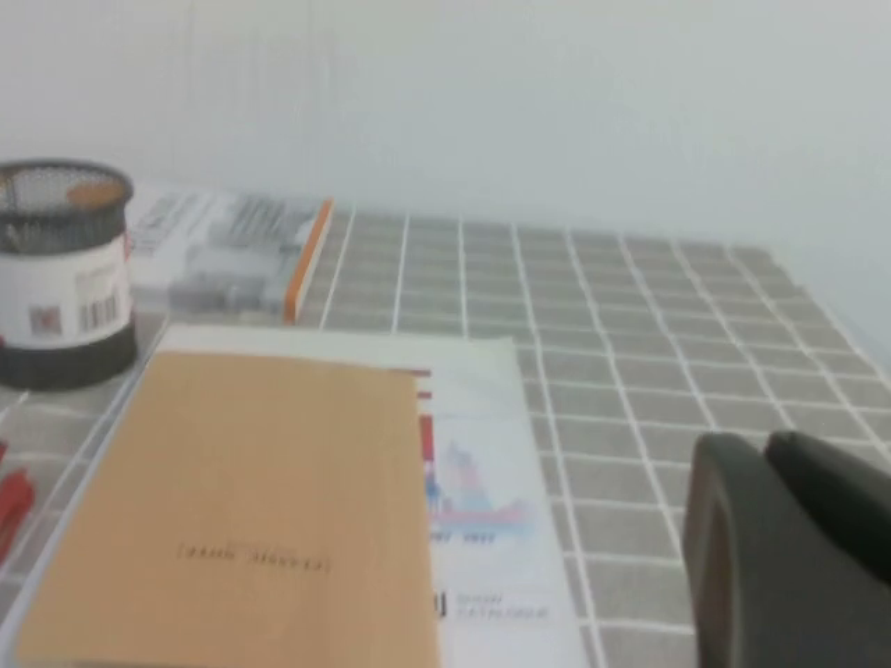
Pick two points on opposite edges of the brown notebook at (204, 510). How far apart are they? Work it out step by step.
True span ≈ 14.1 cm
Edge pixels: (77, 510), (425, 510)
Span in pixels = 425 - 77 = 348 px
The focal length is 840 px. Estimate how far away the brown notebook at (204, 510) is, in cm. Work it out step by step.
Depth = focal length · true span / span in pixels = 840 · 14.1 / 348 = 34.0 cm
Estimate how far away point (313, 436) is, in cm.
40.1
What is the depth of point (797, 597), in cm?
7.9
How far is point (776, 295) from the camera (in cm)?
67.4
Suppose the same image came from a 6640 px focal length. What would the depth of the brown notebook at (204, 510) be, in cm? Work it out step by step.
Depth = focal length · true span / span in pixels = 6640 · 14.1 / 348 = 269.0 cm
